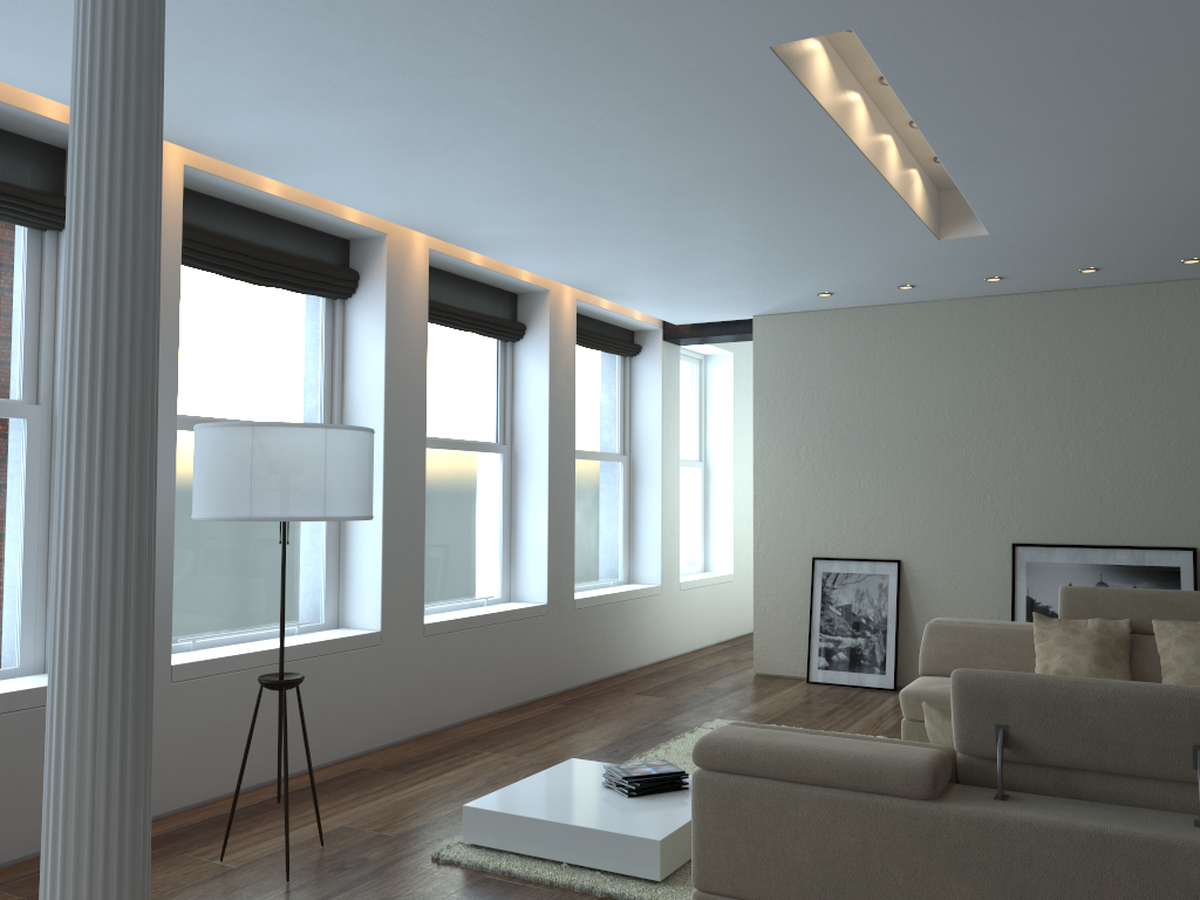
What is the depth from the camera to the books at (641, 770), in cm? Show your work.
Edges: (604, 771), (681, 768)
Real size across the line of sight ≈ 33.7 cm
Apparent size = √((681 - 604)² + (771 - 768)²) = 77 px
Focal length ≈ 1040 px
Depth = focal length × real size / apparent size = 1040 × 33.7 / 77 = 455.2 cm
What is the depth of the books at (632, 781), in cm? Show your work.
Edges: (603, 777), (663, 782)
Real size across the line of sight ≈ 26.6 cm
Apparent size = √((663 - 603)² + (782 - 777)²) = 60 px
Depth = focal length × real size / apparent size = 1040 × 26.6 / 60 = 461.1 cm
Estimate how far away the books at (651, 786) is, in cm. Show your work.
Edges: (604, 785), (688, 784)
Real size across the line of sight ≈ 37.0 cm
Apparent size = √((688 - 604)² + (785 - 784)²) = 84 px
Depth = focal length × real size / apparent size = 1040 × 37.0 / 84 = 458.1 cm
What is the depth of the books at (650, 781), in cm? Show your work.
Edges: (604, 778), (687, 778)
Real size across the line of sight ≈ 36.6 cm
Apparent size = 687 - 604 = 83 px
Depth = focal length × real size / apparent size = 1040 × 36.6 / 83 = 458.6 cm
